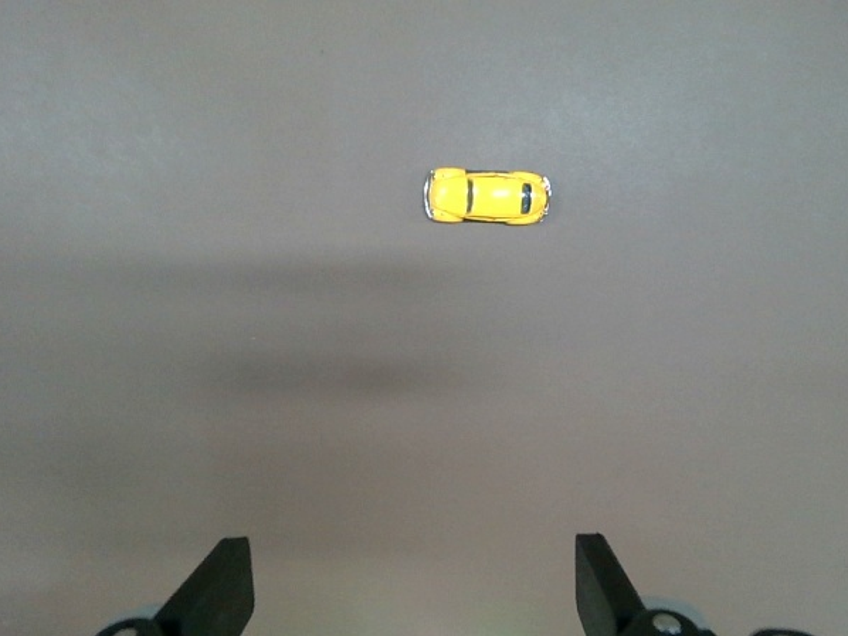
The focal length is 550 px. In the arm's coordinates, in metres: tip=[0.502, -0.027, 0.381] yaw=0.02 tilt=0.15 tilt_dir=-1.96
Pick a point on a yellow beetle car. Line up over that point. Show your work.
Yellow beetle car: pixel (512, 198)
Spot straight below the gripper: (460, 305)
Offset right in the image ~ 0.047 m
Offset up in the image ~ 0.100 m
Image right, in the arm's axes = (cos(yaw), sin(yaw)) = (cos(0.02), sin(0.02)) = (1.000, 0.020)
Image up, in the arm's axes = (-sin(yaw), cos(yaw)) = (-0.020, 1.000)
Move = offset right * image right + offset up * image up = 0.047 * (1.000, 0.020) + 0.100 * (-0.020, 1.000) = (0.045, 0.101) m
Goal = tip + move = (0.502, -0.027) + (0.045, 0.101) = (0.547, 0.074) m
Distance to move = sqrt(0.045**2 + 0.101**2) = 0.111 m
Lined up before moving (within 0.02 m)? 0.111 >= 0.02, so no
